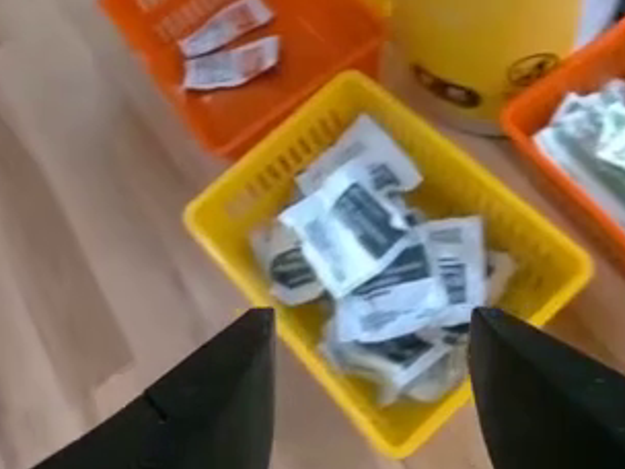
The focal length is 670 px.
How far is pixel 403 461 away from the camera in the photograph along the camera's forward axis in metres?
0.310

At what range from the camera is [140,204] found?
40.2cm

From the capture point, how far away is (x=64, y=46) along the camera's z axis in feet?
1.549

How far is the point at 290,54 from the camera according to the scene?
0.412 m

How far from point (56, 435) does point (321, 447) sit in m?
0.145

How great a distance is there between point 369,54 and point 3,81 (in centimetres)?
28.4

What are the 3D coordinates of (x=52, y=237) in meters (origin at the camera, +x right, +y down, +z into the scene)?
(-0.159, 0.002, 0.408)

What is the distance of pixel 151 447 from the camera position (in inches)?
2.47

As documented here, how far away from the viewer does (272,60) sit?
410 millimetres

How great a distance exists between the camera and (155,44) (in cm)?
42.4

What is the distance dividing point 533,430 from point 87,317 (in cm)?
33.7

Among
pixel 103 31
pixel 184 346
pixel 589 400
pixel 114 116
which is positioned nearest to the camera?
pixel 589 400

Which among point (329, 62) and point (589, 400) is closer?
point (589, 400)

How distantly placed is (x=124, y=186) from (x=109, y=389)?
124 mm

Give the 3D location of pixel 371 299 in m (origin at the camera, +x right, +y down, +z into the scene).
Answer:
(0.026, 0.029, 0.298)

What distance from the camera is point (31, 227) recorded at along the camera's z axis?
0.415 meters

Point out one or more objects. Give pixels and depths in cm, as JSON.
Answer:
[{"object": "yellow basket", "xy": [268, 149], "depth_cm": 32.7}]

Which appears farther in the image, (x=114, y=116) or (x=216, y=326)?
(x=114, y=116)
